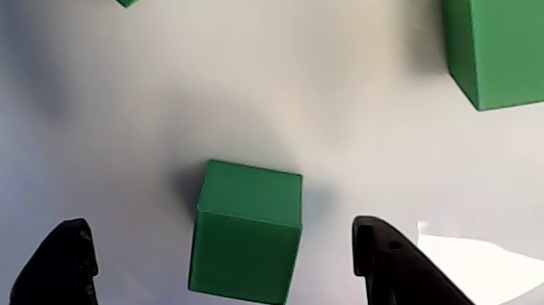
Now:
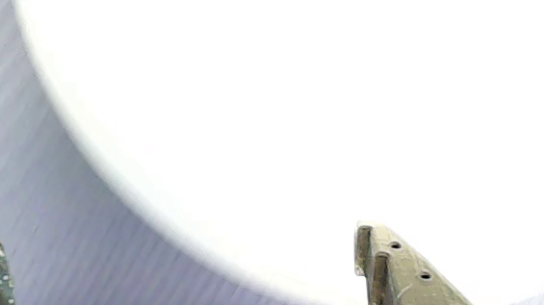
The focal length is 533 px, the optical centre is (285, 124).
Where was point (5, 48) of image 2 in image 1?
out of view
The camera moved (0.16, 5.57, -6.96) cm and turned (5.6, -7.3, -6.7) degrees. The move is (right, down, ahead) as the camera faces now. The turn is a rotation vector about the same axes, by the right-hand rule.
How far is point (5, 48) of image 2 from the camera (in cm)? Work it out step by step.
In image 1: out of view, so can't triangulate
Depth by eye ≈ 18.3 cm
